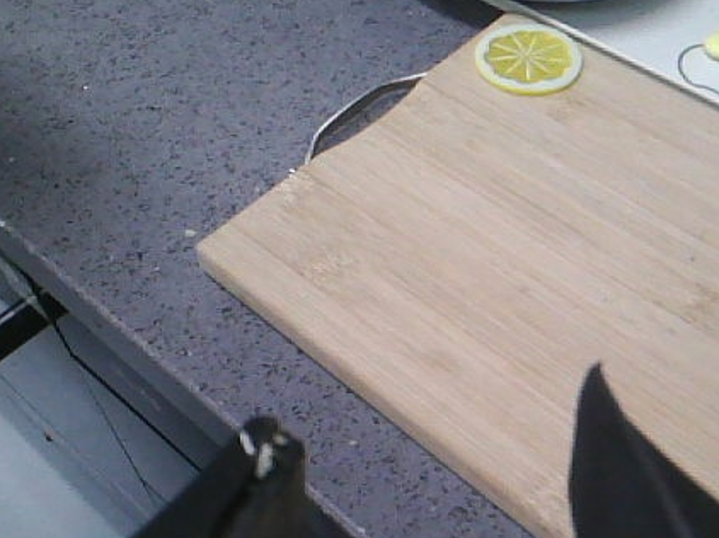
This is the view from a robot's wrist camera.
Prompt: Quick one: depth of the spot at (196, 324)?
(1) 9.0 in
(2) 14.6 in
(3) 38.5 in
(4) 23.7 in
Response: 2

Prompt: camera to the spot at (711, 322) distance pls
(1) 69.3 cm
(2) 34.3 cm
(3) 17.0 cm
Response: 2

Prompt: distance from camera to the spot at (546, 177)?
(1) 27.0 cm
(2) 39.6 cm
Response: 2

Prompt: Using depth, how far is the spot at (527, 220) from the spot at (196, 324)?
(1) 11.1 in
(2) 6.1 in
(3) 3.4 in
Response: 2

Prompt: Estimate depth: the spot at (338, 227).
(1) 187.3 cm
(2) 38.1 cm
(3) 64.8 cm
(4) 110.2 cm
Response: 2

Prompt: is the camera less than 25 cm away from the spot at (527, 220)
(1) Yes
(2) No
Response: 2

